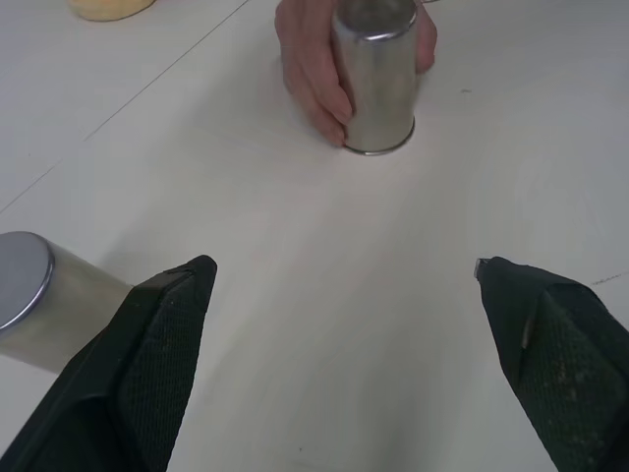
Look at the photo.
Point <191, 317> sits 8 cm from the camera.
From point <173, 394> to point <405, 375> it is 14 cm.
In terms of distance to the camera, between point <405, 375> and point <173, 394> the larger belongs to point <405, 375>.
